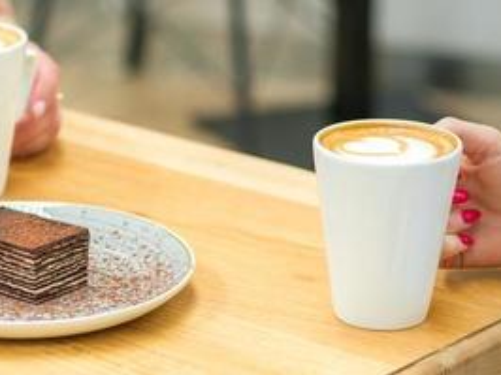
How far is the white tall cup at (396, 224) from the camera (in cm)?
127.1
